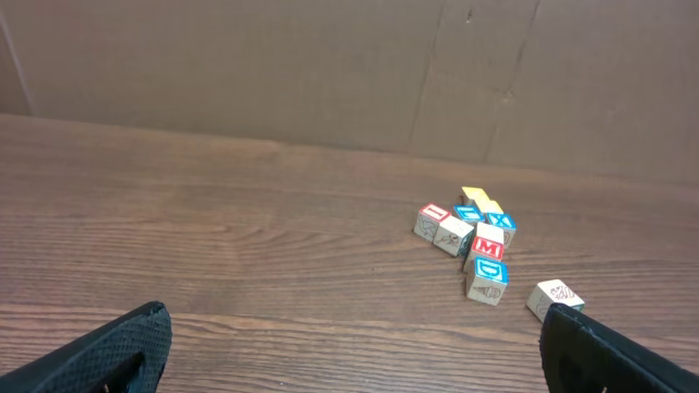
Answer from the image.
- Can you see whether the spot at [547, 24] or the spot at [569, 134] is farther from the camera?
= spot at [569, 134]
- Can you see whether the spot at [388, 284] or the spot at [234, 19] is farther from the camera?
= spot at [234, 19]
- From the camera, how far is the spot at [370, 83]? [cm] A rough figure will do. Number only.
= 58
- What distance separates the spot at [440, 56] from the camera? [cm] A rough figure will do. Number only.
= 56
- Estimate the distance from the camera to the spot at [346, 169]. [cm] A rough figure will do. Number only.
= 55
